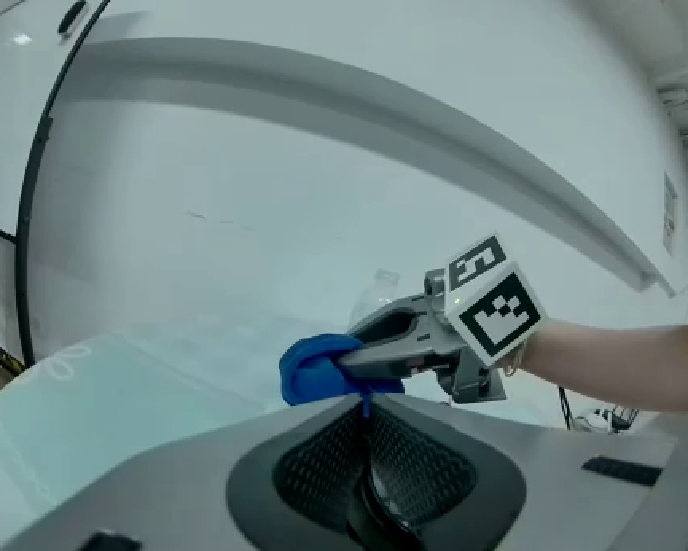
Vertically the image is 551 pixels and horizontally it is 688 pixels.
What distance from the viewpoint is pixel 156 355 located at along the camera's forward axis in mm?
349

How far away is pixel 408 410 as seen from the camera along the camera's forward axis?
0.086 meters

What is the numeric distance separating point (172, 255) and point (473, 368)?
0.844 metres

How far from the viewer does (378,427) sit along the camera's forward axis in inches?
3.65

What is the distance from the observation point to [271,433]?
0.072 metres

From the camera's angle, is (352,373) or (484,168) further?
(484,168)

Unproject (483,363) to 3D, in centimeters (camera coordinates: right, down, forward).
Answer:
(11.5, 7.4, 17.5)

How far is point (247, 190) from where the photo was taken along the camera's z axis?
69.1cm

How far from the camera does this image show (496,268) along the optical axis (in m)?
0.155

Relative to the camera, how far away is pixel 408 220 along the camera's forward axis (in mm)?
758

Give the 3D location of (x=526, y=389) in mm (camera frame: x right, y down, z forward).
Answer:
(891, 567, 930)

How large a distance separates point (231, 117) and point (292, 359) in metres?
0.781

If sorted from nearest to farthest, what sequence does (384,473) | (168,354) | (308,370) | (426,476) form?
(426,476), (384,473), (308,370), (168,354)

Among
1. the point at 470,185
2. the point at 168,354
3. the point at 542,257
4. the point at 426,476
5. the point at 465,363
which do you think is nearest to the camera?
the point at 426,476

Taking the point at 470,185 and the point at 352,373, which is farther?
the point at 470,185

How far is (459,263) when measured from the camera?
20.5 centimetres

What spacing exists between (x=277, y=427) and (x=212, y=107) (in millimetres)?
903

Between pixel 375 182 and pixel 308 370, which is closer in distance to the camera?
pixel 308 370

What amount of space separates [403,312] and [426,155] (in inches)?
27.23

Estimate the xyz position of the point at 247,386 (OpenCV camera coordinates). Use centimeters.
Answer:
(-15.9, 17.9, 36.0)

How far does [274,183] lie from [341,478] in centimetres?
74.5

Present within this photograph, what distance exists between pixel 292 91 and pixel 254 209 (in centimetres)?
40.0

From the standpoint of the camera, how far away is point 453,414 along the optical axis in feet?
0.259
